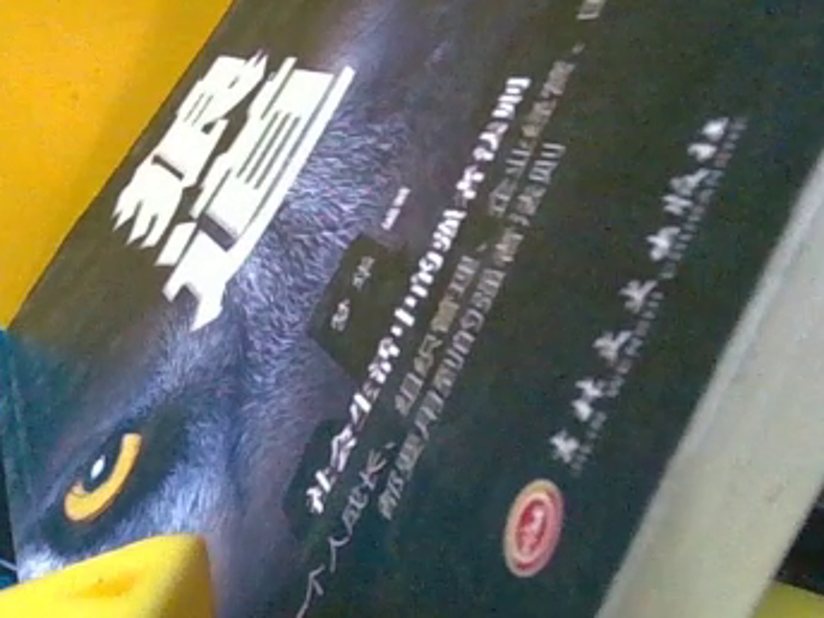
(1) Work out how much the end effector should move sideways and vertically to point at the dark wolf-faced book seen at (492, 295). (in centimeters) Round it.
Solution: right by 1 centimeter / up by 3 centimeters
